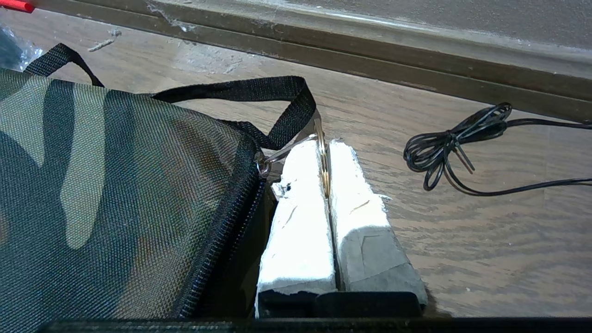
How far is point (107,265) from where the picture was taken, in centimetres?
around 12.3 centimetres
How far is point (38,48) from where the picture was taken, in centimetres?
around 41.3 centimetres
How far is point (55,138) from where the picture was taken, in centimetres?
around 14.9 centimetres
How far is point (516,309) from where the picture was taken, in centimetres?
around 24.9 centimetres
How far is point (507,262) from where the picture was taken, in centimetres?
around 26.3 centimetres
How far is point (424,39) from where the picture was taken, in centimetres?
around 27.3 centimetres
